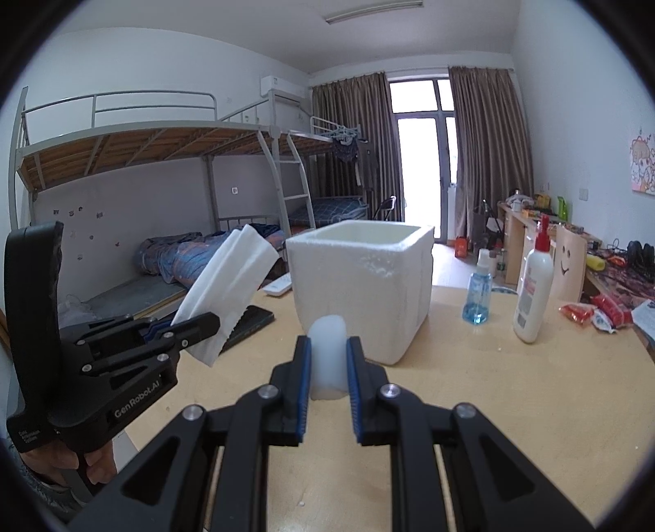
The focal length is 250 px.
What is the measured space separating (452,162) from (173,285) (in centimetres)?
366.0

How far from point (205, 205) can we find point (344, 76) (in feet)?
10.023

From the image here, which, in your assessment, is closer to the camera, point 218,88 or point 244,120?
point 218,88

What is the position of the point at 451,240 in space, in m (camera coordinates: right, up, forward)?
(1.839, 0.568, 3.389)

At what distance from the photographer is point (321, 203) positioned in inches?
141.48

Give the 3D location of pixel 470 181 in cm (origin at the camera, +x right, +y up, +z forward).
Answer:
(191.9, 131.9, 280.3)

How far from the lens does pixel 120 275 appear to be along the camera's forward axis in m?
1.629

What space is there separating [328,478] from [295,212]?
3528 mm

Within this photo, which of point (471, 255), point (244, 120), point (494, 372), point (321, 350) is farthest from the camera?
point (471, 255)

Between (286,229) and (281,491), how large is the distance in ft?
5.923

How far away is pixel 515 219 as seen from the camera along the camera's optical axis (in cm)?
183.3

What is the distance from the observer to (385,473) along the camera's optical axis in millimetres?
174

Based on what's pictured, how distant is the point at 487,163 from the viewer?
261.9cm

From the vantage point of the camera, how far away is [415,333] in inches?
14.28

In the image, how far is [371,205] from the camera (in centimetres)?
363.5

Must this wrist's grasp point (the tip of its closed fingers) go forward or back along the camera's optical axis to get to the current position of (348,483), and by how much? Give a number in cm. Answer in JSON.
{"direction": "forward", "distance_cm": 4.0}

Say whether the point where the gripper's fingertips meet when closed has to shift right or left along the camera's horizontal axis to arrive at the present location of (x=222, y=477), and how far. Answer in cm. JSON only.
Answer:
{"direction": "left", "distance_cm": 2.5}

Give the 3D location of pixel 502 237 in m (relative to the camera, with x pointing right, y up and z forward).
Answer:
(1.977, 0.463, 2.306)

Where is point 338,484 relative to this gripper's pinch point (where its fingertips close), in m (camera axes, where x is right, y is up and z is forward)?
(0.008, -0.147, 0.040)

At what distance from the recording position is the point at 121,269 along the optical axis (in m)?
1.630

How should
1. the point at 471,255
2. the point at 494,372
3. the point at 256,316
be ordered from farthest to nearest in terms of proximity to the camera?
the point at 471,255, the point at 256,316, the point at 494,372

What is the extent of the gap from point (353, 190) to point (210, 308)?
386.0 cm

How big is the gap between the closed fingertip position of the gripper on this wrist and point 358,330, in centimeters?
19.9

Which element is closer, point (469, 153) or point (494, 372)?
point (494, 372)

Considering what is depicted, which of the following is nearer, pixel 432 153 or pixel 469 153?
pixel 469 153

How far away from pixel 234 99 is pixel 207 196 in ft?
4.311

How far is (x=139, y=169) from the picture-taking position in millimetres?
1630
